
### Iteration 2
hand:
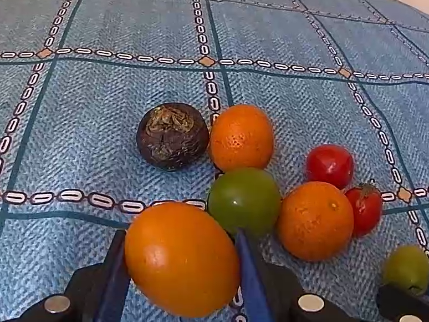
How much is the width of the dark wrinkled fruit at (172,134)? 1.5 inches

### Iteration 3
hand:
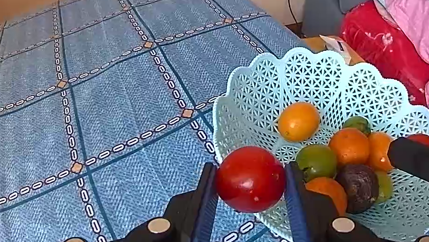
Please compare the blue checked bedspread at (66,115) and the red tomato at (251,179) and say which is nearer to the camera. the red tomato
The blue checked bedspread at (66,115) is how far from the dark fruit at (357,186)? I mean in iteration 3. 11.8 inches
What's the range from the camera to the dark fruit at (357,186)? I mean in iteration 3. 8.1 inches
